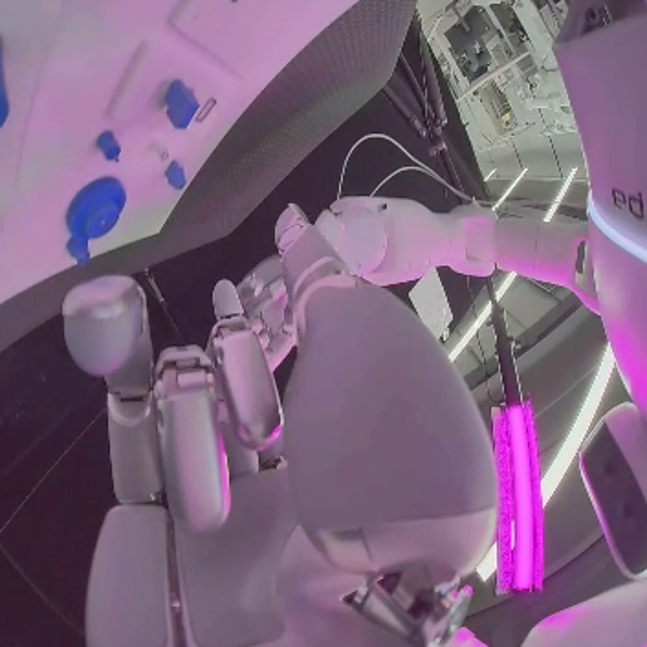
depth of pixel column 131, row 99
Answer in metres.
0.108 metres

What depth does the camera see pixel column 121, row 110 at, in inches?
4.3 inches

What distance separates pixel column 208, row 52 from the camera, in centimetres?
12.7 centimetres

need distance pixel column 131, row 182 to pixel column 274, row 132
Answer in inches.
10.2 inches

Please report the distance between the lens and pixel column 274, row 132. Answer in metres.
0.367 metres

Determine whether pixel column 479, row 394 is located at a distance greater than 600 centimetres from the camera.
no

